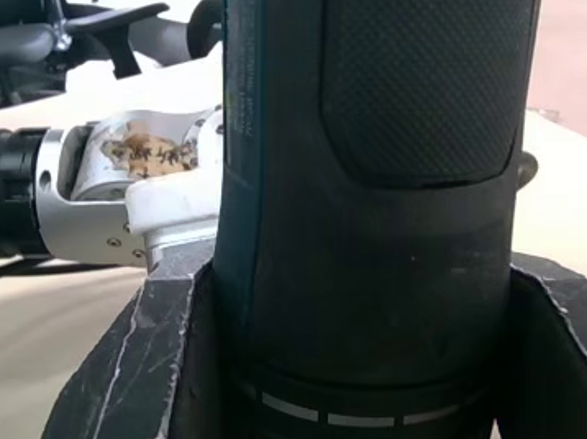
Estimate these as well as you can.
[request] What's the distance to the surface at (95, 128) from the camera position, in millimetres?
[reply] 267 mm
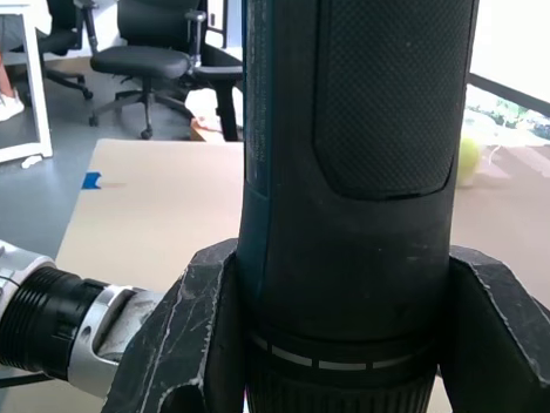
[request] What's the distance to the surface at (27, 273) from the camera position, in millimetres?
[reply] 257 mm
